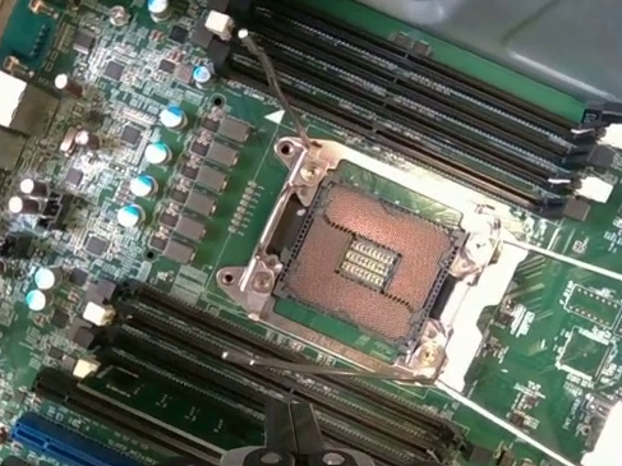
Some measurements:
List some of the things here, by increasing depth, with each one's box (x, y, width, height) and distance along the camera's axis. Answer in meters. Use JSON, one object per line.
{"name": "silver cylindrical capacitor", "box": [54, 73, 30, 25], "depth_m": 0.190}
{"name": "silver cylindrical capacitor", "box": [74, 129, 26, 22], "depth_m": 0.190}
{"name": "black RAM slot", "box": [253, 19, 319, 144], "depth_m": 0.191}
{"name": "silver cylindrical capacitor", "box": [18, 177, 31, 21], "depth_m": 0.192}
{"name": "black RAM slot", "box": [266, 46, 296, 148], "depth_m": 0.192}
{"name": "silver cylindrical capacitor", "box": [8, 195, 34, 19], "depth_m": 0.193}
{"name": "black expansion slot", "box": [32, 368, 189, 98], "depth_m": 0.195}
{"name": "black RAM slot", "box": [229, 64, 313, 148], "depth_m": 0.195}
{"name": "black RAM slot", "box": [129, 283, 332, 161], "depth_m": 0.195}
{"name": "black expansion slot", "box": [115, 309, 328, 157], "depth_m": 0.196}
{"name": "black RAM slot", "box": [123, 309, 315, 151], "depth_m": 0.197}

